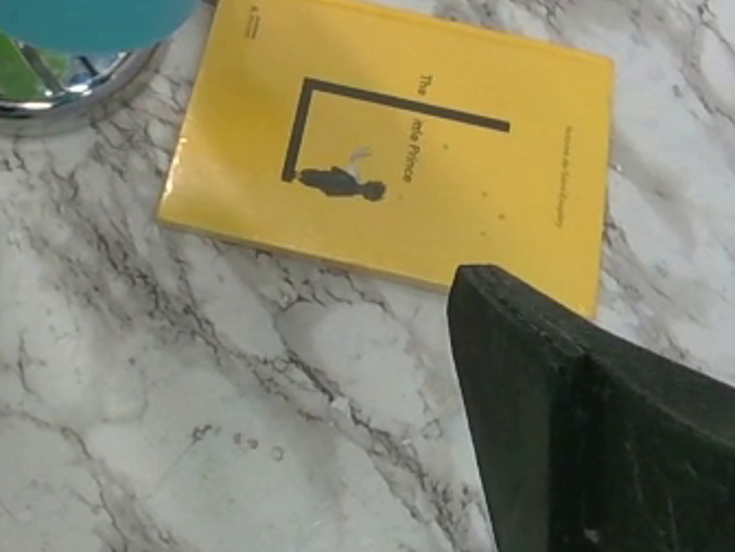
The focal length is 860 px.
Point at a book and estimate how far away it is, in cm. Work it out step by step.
Pixel: (392, 161)
Endpoints: (191, 96), (607, 191)
Size in pixels = sqrt((607 - 191)^2 + (191 - 96)^2) = 427 px
True size: about 21.7 cm
Depth = focal length * true size / size in pixels = 860 * 21.7 / 427 = 43.7 cm
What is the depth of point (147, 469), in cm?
38.6
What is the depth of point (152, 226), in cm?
43.1
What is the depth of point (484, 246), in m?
0.420
